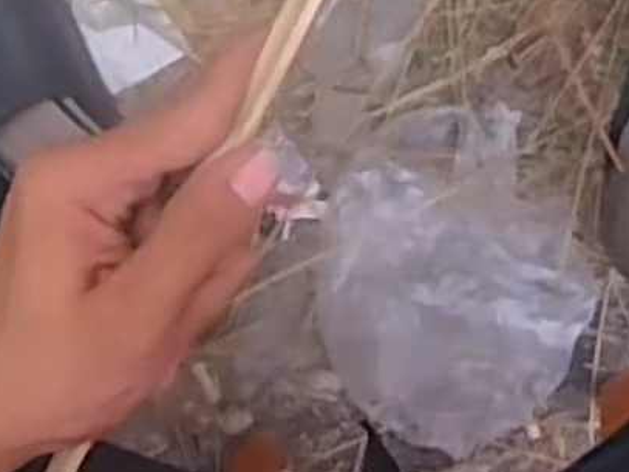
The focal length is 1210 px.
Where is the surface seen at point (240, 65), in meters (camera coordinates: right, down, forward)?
(-0.023, -0.053, 0.373)

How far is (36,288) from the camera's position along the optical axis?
0.36 metres

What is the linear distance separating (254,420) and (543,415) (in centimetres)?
21.2

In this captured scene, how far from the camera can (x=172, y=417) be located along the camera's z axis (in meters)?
0.91

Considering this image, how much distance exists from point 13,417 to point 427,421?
1.614 ft

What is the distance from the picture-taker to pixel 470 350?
2.745 ft

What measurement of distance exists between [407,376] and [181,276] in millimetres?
487

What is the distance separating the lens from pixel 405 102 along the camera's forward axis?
83.6 cm

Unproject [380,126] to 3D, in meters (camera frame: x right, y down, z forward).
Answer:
(0.046, -0.075, 0.819)

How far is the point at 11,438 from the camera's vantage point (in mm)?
368

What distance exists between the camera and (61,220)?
0.36m

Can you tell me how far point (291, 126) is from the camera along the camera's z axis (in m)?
0.85

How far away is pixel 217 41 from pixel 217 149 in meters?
0.47

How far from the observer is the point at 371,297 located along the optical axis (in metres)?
0.79

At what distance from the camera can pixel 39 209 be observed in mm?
359

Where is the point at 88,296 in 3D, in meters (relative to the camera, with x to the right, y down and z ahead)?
(-0.064, 0.017, 0.356)
